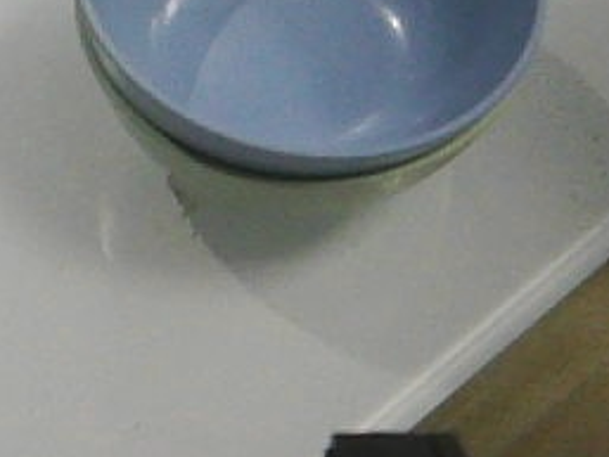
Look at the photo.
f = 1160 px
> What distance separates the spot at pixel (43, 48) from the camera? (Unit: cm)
39.2cm
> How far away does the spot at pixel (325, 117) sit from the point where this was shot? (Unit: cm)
37.0cm
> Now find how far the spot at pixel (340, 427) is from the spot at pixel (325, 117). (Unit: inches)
3.8in
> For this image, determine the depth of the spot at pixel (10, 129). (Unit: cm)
37.7cm
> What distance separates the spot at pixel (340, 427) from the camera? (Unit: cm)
34.1cm
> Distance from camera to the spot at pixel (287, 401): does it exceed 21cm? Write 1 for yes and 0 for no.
1
